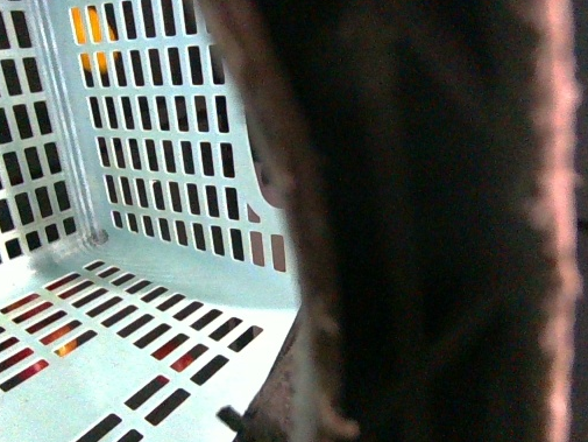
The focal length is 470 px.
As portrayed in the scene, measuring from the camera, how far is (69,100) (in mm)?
307

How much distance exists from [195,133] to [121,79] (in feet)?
0.210

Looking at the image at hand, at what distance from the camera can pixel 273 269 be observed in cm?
29.6

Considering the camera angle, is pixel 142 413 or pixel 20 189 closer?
pixel 142 413

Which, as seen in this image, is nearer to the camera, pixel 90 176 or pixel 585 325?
pixel 585 325

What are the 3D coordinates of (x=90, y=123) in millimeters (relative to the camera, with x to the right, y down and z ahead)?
(-140, -67, 316)

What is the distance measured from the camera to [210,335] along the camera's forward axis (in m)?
0.261

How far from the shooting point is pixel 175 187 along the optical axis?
0.312 metres

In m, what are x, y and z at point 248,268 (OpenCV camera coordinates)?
(-0.029, 0.031, 0.302)

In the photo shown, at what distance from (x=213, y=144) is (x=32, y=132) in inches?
4.79

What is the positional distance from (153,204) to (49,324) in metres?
0.101

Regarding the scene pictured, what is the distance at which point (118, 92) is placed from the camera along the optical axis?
0.302 metres

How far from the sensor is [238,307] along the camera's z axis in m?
0.281

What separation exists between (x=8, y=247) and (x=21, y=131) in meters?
0.077

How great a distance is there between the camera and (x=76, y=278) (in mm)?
314

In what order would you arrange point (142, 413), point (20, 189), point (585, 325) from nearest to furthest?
1. point (585, 325)
2. point (142, 413)
3. point (20, 189)

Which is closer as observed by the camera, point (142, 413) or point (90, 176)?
point (142, 413)

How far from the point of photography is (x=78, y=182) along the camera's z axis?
0.326m

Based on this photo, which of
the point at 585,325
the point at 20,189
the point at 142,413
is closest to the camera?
the point at 585,325

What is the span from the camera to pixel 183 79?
0.275 metres

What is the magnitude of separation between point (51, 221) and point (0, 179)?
44mm

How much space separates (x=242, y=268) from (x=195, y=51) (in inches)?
5.34

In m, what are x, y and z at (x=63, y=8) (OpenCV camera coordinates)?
(-0.146, -0.134, 0.288)
